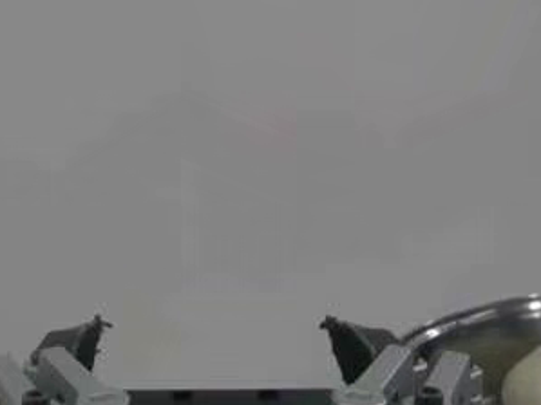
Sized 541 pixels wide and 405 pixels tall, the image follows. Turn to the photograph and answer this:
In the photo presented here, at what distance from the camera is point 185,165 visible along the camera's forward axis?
655mm

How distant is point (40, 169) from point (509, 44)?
1.751ft

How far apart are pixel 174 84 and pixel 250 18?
0.109 meters

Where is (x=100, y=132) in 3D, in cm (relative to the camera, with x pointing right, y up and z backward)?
(-18.8, 7.7, -64.0)

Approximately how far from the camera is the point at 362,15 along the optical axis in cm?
67.1

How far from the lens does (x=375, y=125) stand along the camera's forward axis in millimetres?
681

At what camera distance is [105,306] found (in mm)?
655

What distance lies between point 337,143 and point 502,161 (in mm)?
184

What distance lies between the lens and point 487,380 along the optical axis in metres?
0.512

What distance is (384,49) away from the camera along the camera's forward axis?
0.677m

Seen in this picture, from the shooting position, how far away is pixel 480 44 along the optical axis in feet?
2.269

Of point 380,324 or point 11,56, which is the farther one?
point 380,324

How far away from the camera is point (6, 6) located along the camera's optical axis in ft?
2.021

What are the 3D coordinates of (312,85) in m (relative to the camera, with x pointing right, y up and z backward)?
(0.043, 0.128, -0.668)

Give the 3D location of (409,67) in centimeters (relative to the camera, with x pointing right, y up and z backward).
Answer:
(14.9, 14.7, -68.2)

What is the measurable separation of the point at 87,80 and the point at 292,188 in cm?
25.5

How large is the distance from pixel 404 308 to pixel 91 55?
0.449m

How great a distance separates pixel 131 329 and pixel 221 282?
11.6 cm

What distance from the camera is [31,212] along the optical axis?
2.086 ft
